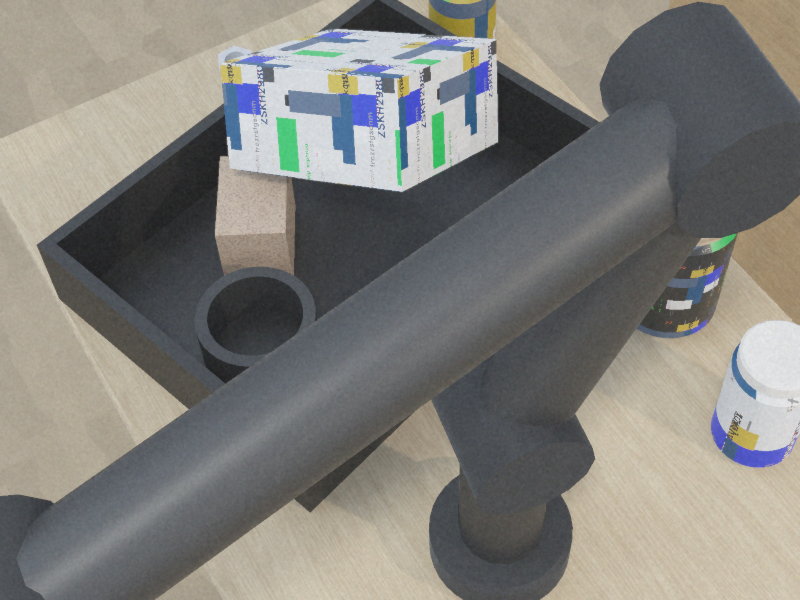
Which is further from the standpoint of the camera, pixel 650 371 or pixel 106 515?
pixel 650 371

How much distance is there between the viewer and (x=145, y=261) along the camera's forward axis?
44.35 inches

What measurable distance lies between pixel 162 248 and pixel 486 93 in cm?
31.0

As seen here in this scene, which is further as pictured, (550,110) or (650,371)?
(550,110)

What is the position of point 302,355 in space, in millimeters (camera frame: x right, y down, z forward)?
(-43, 25, 581)

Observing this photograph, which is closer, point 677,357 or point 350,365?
point 350,365

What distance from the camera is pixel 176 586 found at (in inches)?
75.11

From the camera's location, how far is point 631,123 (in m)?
0.615

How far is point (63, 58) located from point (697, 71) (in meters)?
2.123

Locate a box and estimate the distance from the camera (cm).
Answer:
(361, 107), 97.5 cm

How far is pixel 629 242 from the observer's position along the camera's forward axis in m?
0.614

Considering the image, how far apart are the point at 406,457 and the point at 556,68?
5.287ft

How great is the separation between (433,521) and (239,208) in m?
0.307

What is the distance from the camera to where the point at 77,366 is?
2.134 m

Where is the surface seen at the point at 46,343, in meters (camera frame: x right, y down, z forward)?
(-0.584, 0.072, 2.162)

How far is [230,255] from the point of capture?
1075 millimetres

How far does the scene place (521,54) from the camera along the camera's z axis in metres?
1.262

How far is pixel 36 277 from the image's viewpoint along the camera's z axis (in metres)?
2.241
